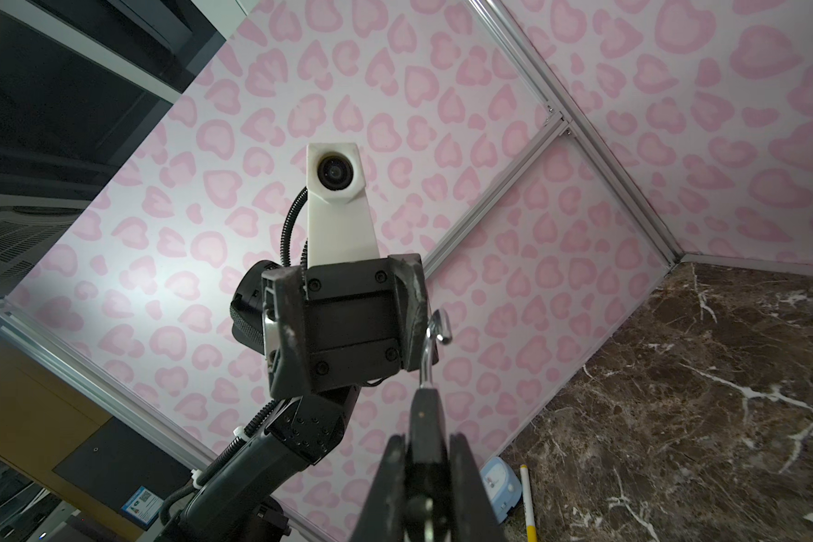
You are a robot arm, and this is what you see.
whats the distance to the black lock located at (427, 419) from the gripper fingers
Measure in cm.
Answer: 1.2 cm in a straight line.
